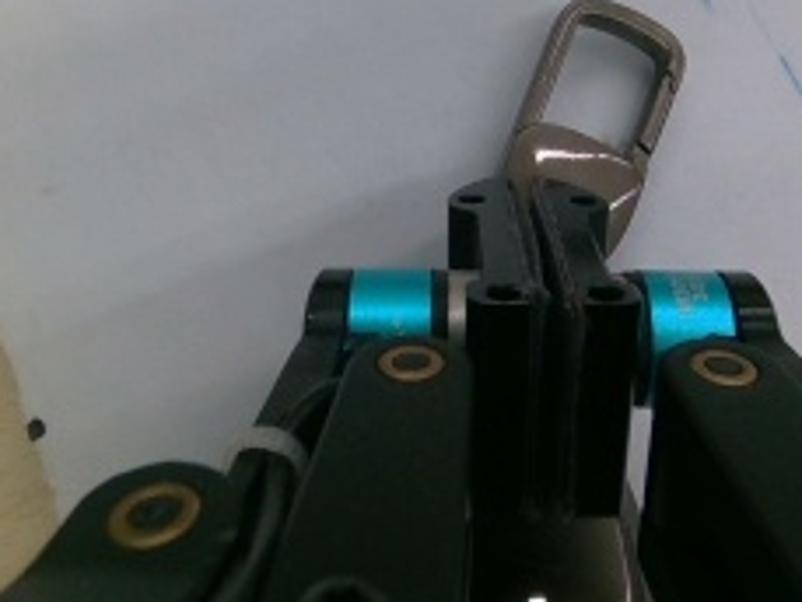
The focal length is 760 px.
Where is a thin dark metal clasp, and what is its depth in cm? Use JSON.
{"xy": [555, 152], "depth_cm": 9.7}
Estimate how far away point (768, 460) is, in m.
0.06
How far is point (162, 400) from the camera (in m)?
0.11
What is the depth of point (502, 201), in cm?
9.4
